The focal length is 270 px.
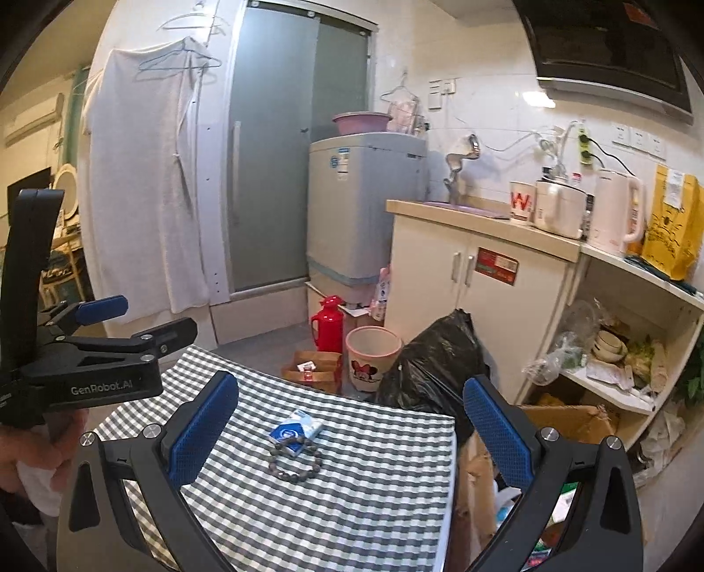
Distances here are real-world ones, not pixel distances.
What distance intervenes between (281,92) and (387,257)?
105.3 centimetres

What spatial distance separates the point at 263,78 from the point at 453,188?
112.0cm

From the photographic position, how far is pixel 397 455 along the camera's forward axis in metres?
0.35

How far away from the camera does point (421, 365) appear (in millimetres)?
871

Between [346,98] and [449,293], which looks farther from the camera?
[346,98]

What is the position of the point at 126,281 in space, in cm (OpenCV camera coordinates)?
(-104.0, -6.2, 93.4)

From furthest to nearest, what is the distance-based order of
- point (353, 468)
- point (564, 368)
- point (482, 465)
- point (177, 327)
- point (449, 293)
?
point (449, 293)
point (564, 368)
point (353, 468)
point (482, 465)
point (177, 327)

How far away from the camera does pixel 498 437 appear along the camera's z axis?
77 millimetres

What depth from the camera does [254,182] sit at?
1.23 metres

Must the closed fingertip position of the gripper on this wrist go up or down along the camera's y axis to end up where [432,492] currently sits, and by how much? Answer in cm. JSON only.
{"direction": "down", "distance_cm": 22.5}

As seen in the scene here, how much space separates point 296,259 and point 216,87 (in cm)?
107.3

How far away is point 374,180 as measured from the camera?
1056 millimetres

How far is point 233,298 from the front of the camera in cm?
138.0

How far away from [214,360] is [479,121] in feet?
4.58

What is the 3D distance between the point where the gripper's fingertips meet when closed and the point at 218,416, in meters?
0.07

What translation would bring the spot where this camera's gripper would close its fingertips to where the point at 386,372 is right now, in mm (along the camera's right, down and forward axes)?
(131, 251, 855)

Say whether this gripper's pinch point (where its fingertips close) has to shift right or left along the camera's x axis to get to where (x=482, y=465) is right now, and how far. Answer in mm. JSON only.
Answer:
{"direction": "right", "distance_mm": 145}

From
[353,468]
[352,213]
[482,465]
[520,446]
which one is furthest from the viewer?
[352,213]

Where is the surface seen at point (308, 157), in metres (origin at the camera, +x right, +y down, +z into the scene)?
(-0.236, -0.756, 1.344)

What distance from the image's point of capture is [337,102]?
51.98 inches

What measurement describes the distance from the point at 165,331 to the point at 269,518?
11.03 inches

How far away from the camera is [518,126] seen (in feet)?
2.77

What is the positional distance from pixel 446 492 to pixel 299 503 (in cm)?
19.4

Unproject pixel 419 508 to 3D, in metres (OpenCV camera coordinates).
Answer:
(0.086, 0.271, 0.259)

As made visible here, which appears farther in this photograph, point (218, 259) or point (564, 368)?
point (218, 259)

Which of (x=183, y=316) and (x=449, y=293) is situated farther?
(x=183, y=316)

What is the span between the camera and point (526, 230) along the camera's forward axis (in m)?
0.61
